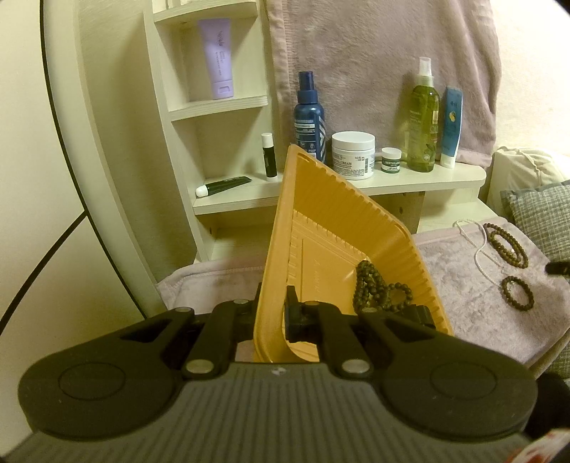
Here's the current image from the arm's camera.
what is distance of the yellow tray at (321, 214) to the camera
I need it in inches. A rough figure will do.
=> 13 inches
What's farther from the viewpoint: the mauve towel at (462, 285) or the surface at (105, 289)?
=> The surface at (105, 289)
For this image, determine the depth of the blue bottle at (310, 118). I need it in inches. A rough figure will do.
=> 13 inches
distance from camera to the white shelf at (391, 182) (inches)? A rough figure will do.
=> 14 inches
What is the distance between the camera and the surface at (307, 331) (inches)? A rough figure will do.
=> 4 inches
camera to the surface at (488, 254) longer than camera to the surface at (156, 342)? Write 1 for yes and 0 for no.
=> 1
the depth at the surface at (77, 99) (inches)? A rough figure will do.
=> 11 inches
